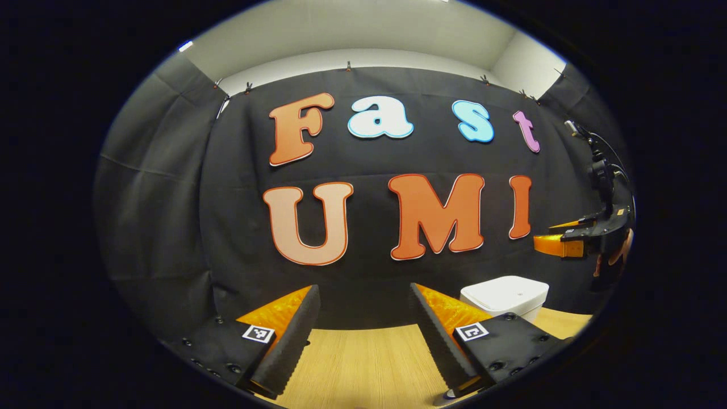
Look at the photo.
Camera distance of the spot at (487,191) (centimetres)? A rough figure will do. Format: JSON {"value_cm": 57}
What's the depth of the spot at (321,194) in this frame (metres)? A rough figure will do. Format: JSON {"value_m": 0.61}
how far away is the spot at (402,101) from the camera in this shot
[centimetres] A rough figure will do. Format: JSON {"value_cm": 60}
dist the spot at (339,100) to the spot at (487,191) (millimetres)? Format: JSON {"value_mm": 705}
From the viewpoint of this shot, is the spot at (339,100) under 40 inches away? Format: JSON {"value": true}
